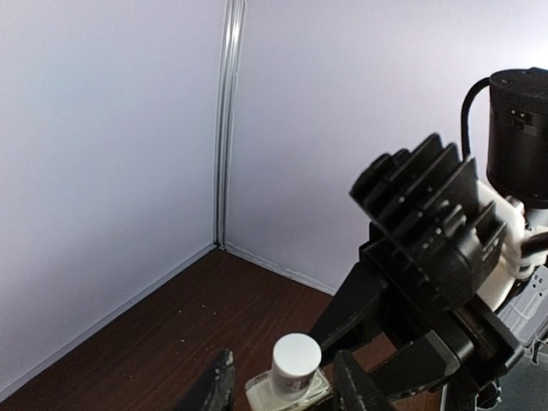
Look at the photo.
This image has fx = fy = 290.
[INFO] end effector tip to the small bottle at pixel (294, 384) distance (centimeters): 0.9
